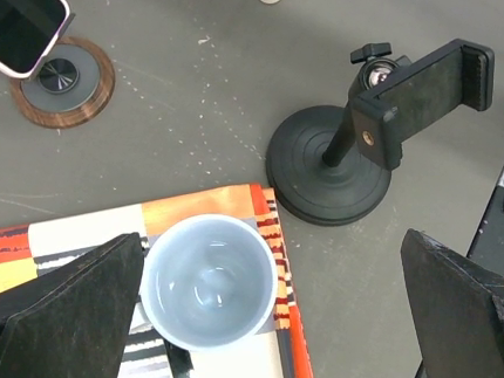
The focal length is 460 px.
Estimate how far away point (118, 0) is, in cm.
45.9
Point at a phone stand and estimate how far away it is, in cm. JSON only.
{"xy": [329, 181], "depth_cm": 39.5}
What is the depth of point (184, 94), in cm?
43.2
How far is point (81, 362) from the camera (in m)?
0.103
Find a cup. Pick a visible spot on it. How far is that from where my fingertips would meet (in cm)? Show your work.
Where the fingertips would meet: pixel (270, 244), depth ≈ 14.9 cm
Cup: pixel (208, 293), depth ≈ 35.8 cm
Forward = object depth - fingertip depth = 35.8 - 14.9 = 20.9 cm
Right of the fingertips ≈ -4.7 cm
Down from the fingertips ≈ 6.5 cm
Distance = √(forward² + right² + down²) = √(20.9² + (-4.7)² + 6.5²) = 22.4 cm
